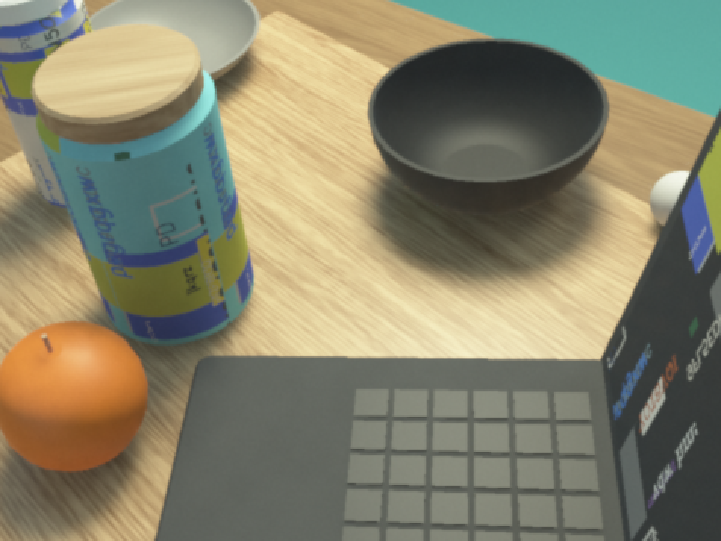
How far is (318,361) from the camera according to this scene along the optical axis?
1.631 feet

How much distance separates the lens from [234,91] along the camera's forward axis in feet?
2.27

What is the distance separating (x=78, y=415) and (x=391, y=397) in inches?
5.84

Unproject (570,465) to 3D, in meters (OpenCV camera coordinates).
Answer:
(0.094, 0.088, 0.443)

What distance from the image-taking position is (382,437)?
461mm

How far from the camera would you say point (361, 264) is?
0.56 metres

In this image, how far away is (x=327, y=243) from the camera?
0.58 meters

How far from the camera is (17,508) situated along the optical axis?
1.515ft

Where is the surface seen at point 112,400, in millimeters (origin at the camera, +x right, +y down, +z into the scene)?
(-113, 59, 441)

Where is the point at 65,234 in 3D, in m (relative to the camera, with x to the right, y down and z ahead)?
(-0.181, -0.022, 0.599)

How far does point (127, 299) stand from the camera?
499 millimetres

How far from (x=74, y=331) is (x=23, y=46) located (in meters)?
0.17

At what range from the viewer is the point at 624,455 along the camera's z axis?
0.43 metres

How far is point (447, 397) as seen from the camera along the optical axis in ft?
1.56
